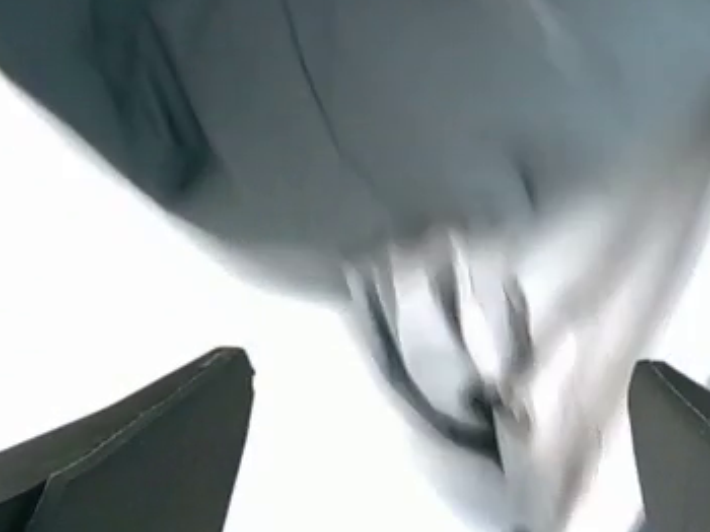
How far away from the viewer does the spot at pixel x=309, y=514 sit?
=> 18.3 inches
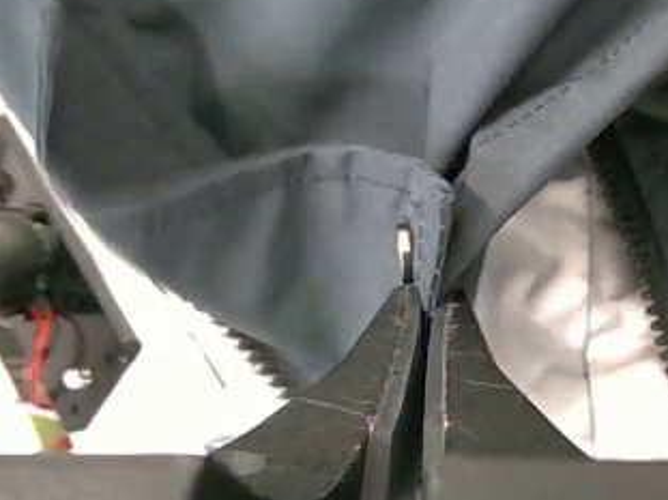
How far away from the viewer does the spot at pixel x=71, y=275 sit?
=> 19.0 inches
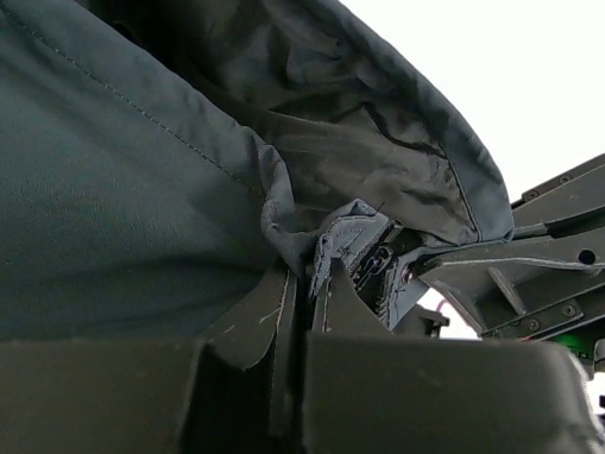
How far away from the viewer does the spot at pixel x=18, y=30 sit?
=> 5.6 inches
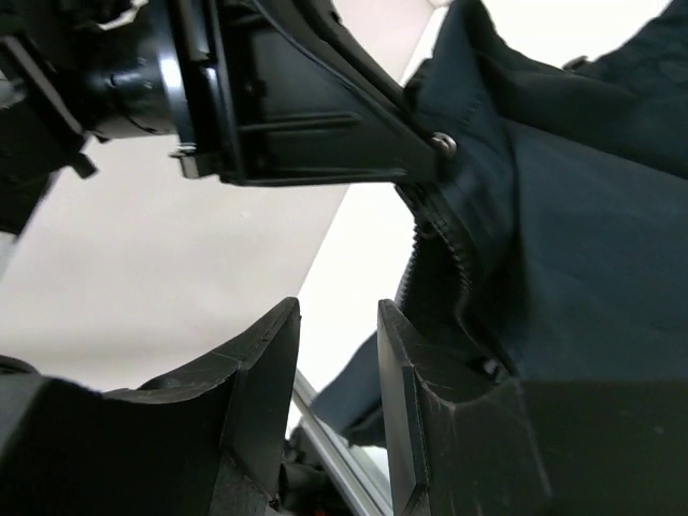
How far away from the viewer does the spot at pixel x=135, y=56 sit?
=> 7.5 inches
